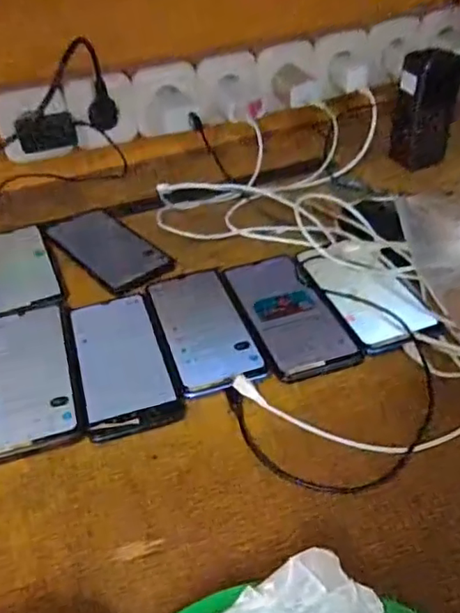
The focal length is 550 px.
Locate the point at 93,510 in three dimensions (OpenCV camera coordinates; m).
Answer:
(-0.091, 0.136, 0.356)

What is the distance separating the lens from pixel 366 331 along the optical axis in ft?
1.542

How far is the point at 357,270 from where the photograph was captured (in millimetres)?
521

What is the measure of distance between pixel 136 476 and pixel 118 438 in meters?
0.036

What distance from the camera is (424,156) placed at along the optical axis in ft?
2.376

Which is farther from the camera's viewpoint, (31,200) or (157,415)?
(31,200)

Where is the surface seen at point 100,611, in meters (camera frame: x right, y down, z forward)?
(-0.075, 0.176, 0.304)

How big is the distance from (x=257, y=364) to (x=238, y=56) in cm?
44.8

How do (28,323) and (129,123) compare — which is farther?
(129,123)

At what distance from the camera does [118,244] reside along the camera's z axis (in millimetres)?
618

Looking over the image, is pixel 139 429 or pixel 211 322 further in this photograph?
pixel 211 322

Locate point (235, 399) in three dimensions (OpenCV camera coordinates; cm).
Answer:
(0.4, 7.2, 42.4)

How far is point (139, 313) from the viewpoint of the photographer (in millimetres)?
509

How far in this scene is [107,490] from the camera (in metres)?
0.368

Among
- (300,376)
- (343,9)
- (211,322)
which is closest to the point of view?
(300,376)

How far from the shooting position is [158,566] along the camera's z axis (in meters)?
0.327

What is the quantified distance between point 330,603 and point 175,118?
600 millimetres

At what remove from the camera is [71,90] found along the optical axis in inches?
25.95

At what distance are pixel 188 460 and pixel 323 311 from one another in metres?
0.190

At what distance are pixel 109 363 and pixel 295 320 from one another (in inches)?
6.51

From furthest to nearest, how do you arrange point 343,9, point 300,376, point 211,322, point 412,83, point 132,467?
point 343,9 → point 412,83 → point 211,322 → point 300,376 → point 132,467

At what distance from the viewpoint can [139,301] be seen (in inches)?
20.65

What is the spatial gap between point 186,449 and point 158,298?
0.177 meters
